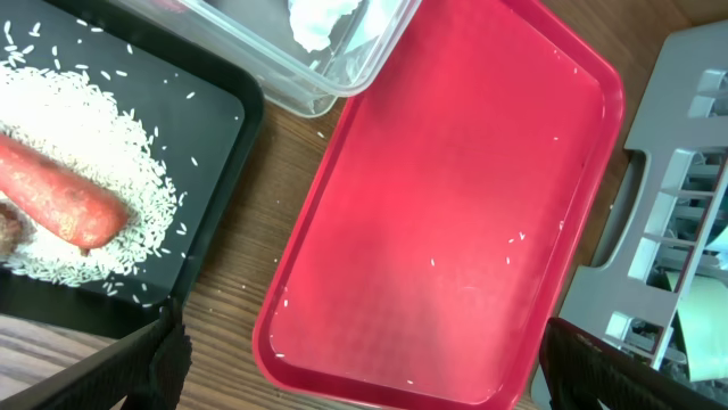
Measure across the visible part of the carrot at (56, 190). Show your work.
Physical span ≈ 3.4 cm
Edges: (39, 223), (67, 170)
Apparent span = √((67 − 39)² + (223 − 170)²) = 60 px
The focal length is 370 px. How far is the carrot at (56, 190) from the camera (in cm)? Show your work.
Distance from the camera = focal length × physical span / apparent span = 370 × 3.4 / 60 = 21.0 cm
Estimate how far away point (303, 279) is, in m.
0.306
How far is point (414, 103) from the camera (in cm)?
32.9
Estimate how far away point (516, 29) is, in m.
0.364
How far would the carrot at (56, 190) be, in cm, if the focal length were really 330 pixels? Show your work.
Distance from the camera = focal length × physical span / apparent span = 330 × 3.4 / 60 = 18.7 cm
